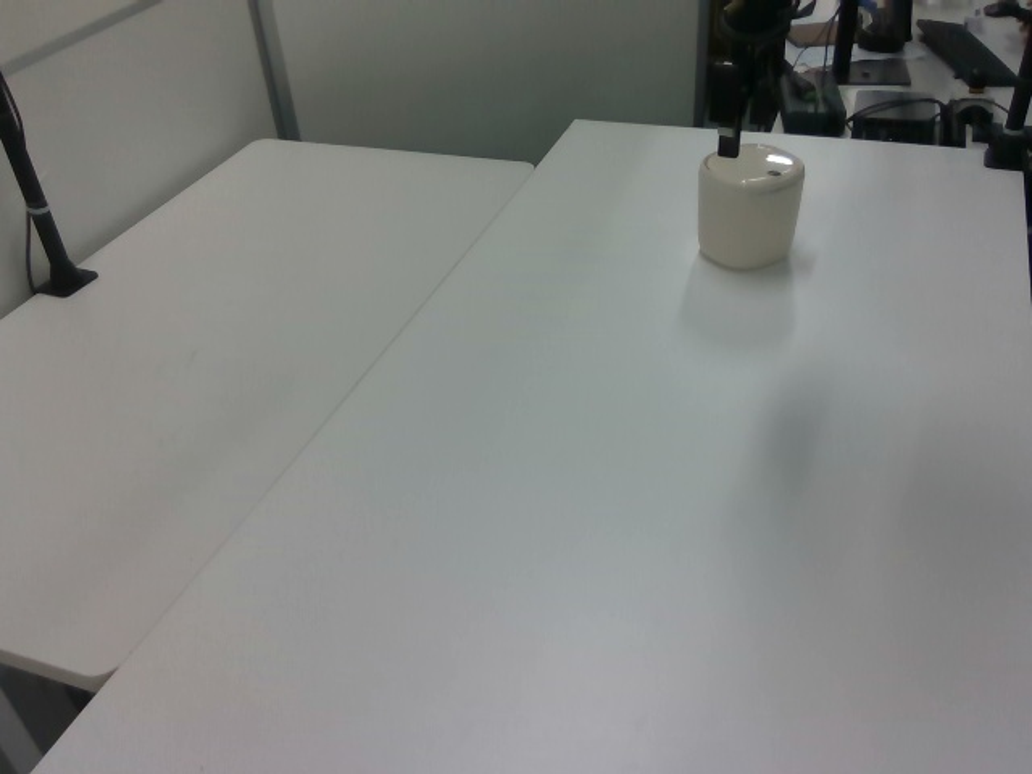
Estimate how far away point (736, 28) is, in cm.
96.6
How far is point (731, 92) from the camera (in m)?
0.97
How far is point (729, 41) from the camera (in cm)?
97.7
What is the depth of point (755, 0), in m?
0.94
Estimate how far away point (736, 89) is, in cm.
96.7
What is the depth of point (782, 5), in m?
0.95
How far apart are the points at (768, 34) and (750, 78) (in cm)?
4.8
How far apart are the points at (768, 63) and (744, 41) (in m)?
0.06
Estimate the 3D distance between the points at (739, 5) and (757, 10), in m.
0.02
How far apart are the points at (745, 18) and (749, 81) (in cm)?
6.5
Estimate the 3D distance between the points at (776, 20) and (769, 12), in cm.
1.2
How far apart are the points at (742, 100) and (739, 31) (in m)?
0.07
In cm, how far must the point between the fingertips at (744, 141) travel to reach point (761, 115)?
4.5
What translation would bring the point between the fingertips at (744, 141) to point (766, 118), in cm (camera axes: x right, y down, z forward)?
2.9, -3.0, 1.8
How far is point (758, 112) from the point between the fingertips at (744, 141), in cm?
4.6
